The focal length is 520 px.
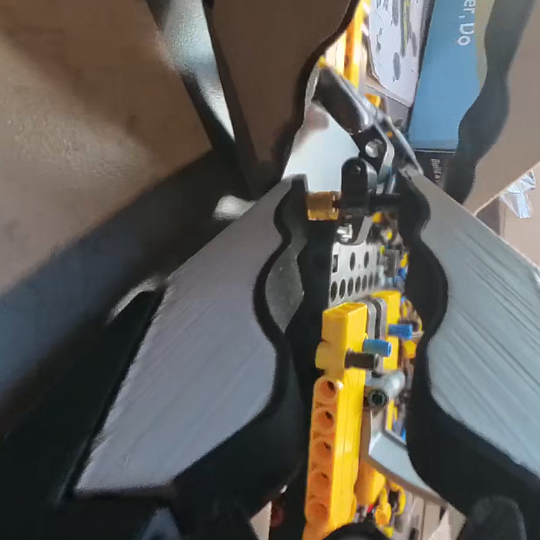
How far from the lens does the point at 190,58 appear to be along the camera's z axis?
0.399ft

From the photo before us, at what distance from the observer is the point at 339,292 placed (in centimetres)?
15.3

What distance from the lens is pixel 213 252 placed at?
107 mm

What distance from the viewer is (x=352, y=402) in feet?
0.49

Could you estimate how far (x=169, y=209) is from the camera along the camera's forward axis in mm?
121

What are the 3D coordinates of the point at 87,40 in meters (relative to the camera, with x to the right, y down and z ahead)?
(-0.031, -0.040, 0.096)

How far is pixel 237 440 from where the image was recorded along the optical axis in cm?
7.1

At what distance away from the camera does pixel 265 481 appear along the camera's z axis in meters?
0.07

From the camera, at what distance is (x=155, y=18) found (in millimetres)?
110

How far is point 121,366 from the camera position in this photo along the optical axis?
8.5 cm

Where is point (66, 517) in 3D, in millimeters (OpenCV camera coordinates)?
(-22, 28, 67)

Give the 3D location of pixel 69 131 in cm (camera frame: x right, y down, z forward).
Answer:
(-3.3, -2.4, 9.5)
